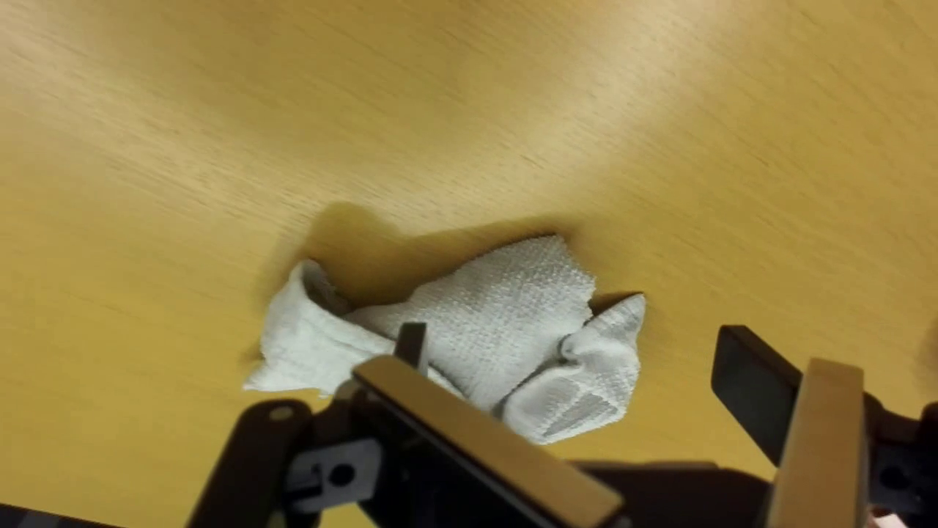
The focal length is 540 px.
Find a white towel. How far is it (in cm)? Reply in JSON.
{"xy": [542, 369], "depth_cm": 36.5}
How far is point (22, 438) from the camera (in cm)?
49.3
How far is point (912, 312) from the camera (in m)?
0.394
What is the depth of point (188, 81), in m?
0.286
